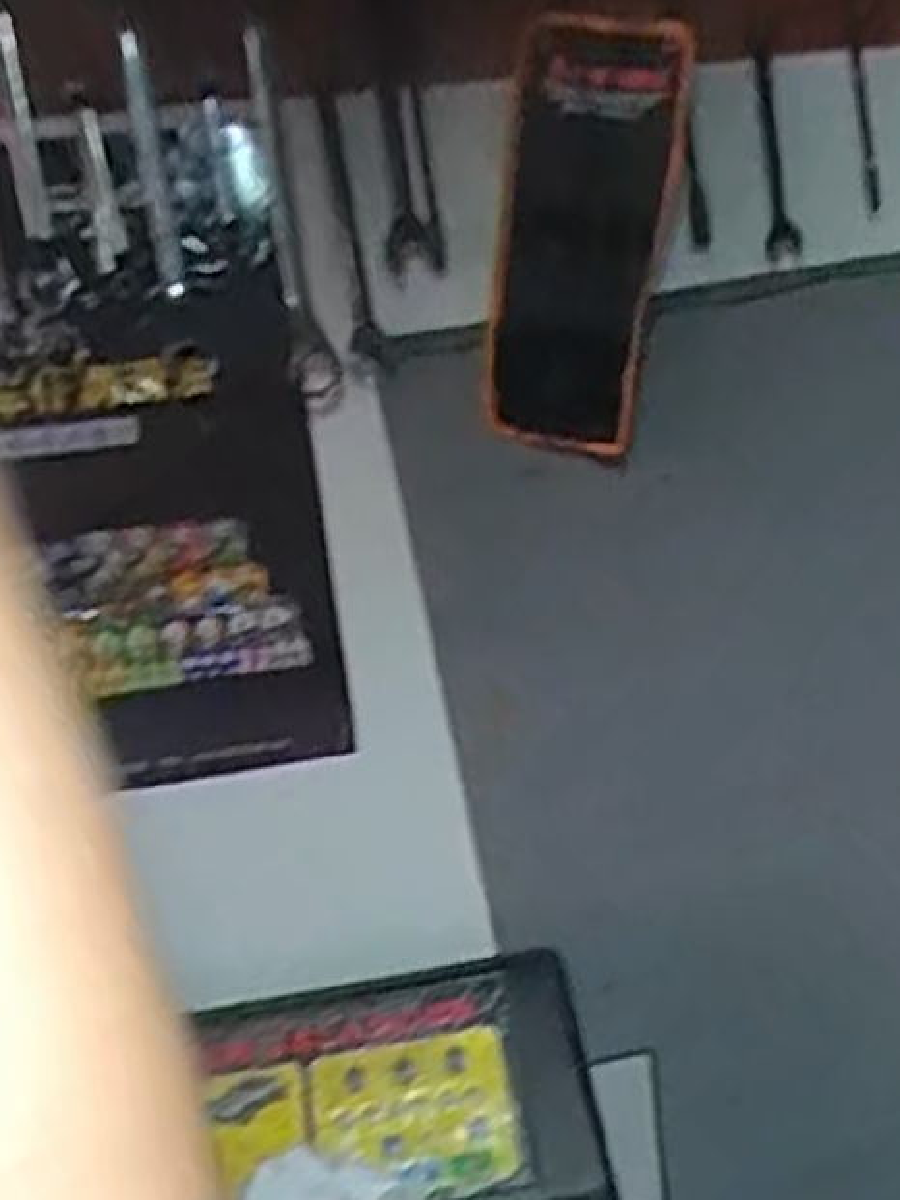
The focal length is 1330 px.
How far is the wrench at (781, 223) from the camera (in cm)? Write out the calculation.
Edges: (766, 46), (780, 261)
Physical size parallel to the image plane: about 20.3 cm
Size in the image = sqrt((780 - 766)^2 + (261 - 46)^2) = 215 px
Depth = focal length * physical size / size in the image = 1330 * 20.3 / 215 = 125.6 cm
